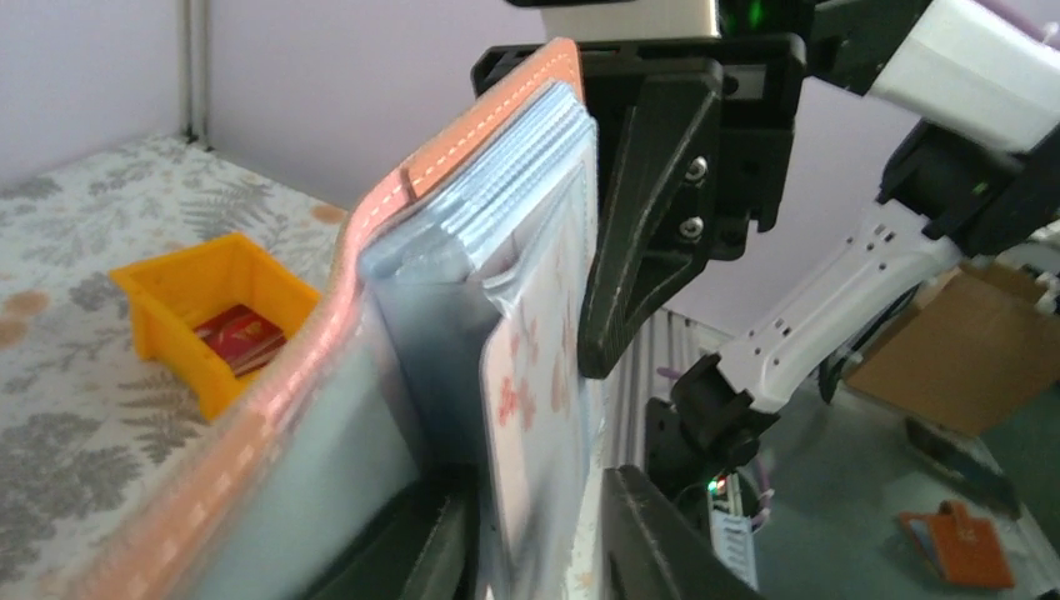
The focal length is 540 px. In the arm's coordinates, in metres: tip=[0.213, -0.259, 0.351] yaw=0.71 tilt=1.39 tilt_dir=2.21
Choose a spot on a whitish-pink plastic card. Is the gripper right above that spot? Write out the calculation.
Whitish-pink plastic card: pixel (538, 413)
Spot straight below the gripper: (542, 494)
Gap right in the picture ≈ -0.006 m
Gap up in the picture ≈ 0.005 m
Picture right, in the arm's axes = (cos(yaw), sin(yaw)) = (cos(0.71), sin(0.71)) = (0.758, 0.652)
Picture up, in the arm's axes = (-sin(yaw), cos(yaw)) = (-0.652, 0.758)
Move = gap right × picture right + gap up × picture up = -0.006 × (0.758, 0.652) + 0.005 × (-0.652, 0.758) = (-0.008, 0.000) m
Goal = tip + move = (0.213, -0.259) + (-0.008, 0.000) = (0.205, -0.259) m
Distance to move = √((-0.008)² + 0.000²) = 0.008 m
Lined up (within 0.02 m)? 0.008 < 0.02, so yes
